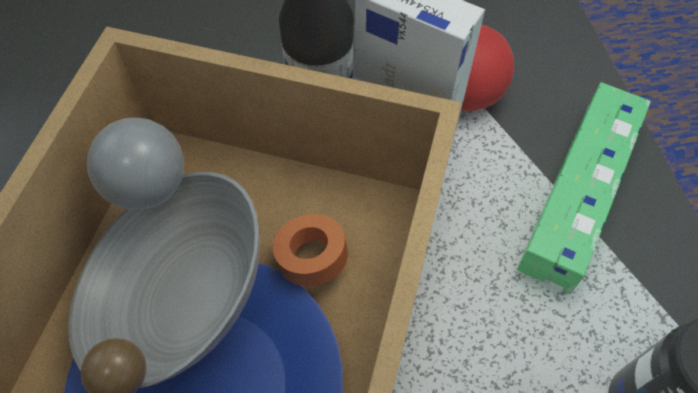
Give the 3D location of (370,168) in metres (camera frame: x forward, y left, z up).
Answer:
(0.589, -0.019, 0.025)

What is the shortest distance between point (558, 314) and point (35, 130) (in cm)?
51.8

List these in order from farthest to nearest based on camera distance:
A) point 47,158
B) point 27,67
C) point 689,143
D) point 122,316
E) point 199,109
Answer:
point 689,143 → point 27,67 → point 199,109 → point 122,316 → point 47,158

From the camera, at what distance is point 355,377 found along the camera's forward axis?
51.0cm

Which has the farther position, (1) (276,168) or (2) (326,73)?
(1) (276,168)

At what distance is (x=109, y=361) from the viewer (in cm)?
40.1

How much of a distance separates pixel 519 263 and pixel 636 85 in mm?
1495

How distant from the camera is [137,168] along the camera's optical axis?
18.35 inches

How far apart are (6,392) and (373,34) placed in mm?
398

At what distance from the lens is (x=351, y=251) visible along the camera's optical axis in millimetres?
565

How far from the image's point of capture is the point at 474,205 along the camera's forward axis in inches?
23.28

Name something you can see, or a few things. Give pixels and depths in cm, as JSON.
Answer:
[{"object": "ball", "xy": [114, 367], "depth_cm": 40.0}, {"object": "box", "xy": [417, 45], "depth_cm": 49.9}, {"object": "bowl", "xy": [170, 276], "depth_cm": 52.5}]

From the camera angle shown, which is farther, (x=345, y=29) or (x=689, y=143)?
(x=689, y=143)

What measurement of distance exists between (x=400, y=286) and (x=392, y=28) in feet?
0.666

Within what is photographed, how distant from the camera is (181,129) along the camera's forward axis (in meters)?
0.621

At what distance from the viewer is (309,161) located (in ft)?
1.987

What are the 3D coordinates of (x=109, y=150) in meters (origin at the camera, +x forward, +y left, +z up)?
(0.466, 0.172, 0.033)

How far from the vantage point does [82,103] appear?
1.663 ft
